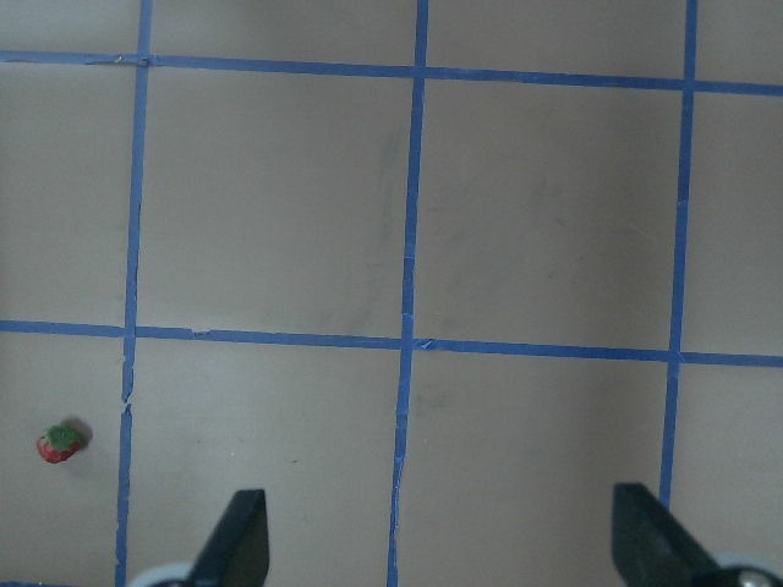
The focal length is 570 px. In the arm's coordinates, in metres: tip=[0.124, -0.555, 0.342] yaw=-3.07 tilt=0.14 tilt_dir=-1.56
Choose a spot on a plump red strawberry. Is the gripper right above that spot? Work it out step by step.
Plump red strawberry: pixel (61, 440)
Going straight down, the gripper lands at: (409, 375)
Error right in the image ≈ -0.297 m
Error up in the image ≈ -0.048 m
Image right, in the arm's axes = (cos(yaw), sin(yaw)) = (cos(-3.07), sin(-3.07)) = (-0.997, -0.072)
Image up, in the arm's axes = (-sin(yaw), cos(yaw)) = (0.072, -0.997)
Move = error right · image right + error up · image up = -0.297 · (-0.997, -0.072) + (-0.048) · (0.072, -0.997) = (0.293, 0.069) m
Goal = tip + move = (0.124, -0.555) + (0.293, 0.069) = (0.417, -0.486) m
Distance to move = √(0.293² + 0.069²) = 0.301 m
Lined up (within 0.02 m)? 0.301 ≥ 0.02, so no
